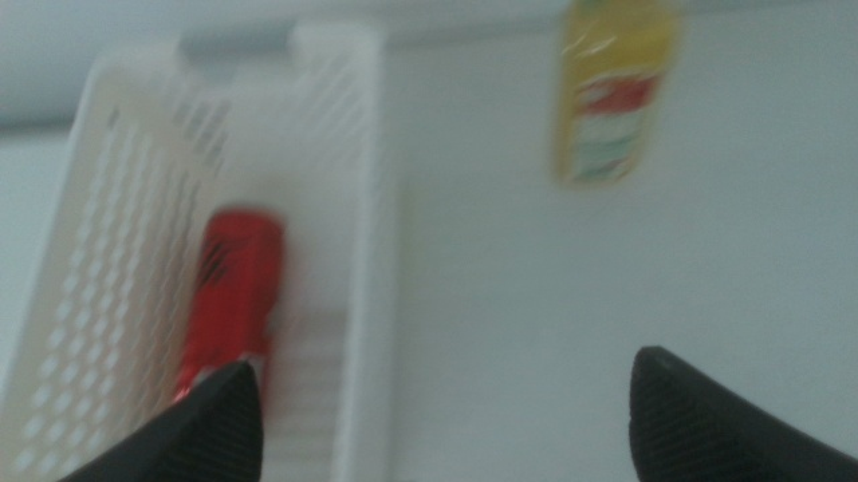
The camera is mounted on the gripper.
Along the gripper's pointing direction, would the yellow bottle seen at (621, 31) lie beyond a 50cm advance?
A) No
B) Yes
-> A
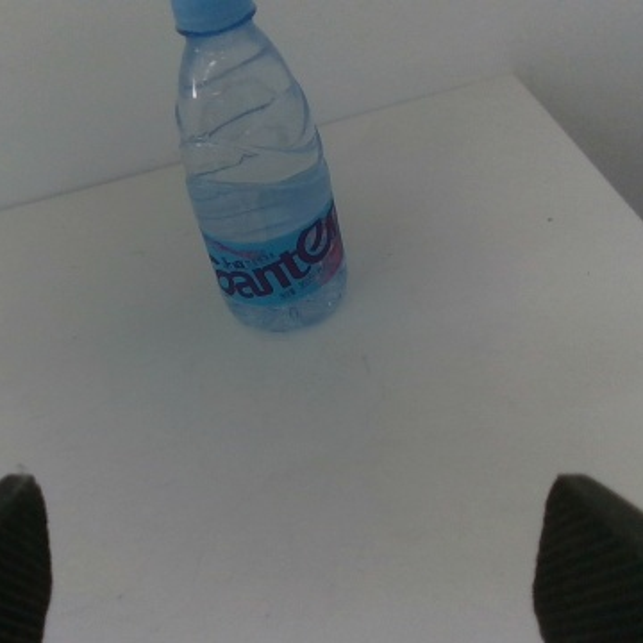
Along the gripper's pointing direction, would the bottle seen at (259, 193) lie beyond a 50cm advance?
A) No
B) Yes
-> A
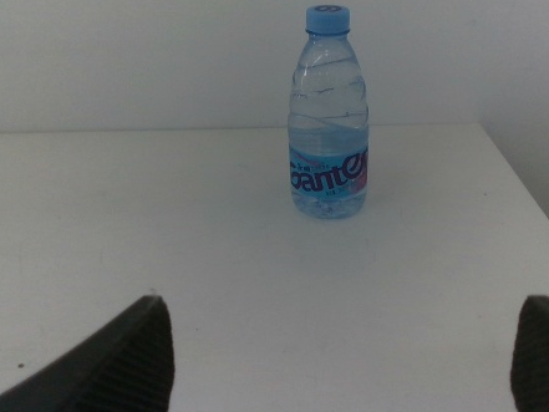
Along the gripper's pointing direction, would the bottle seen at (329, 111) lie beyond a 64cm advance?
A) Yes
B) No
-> B
